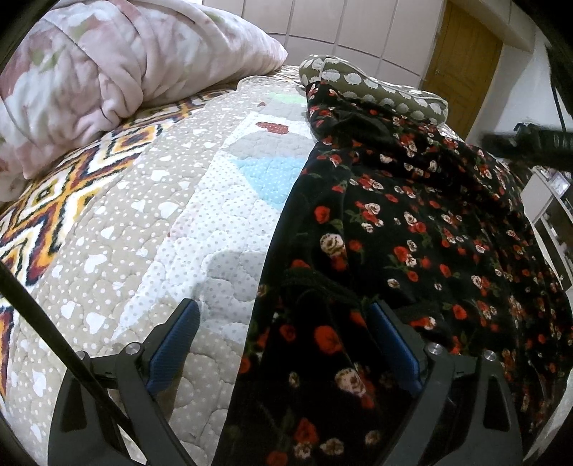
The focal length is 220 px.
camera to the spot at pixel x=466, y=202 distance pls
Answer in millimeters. 218 millimeters
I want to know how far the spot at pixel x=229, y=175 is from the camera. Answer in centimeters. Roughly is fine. 18 centimeters
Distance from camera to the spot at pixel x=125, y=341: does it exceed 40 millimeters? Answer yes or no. Yes
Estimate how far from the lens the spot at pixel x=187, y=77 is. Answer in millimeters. 297 millimeters
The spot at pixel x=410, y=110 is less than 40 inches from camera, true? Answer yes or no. Yes
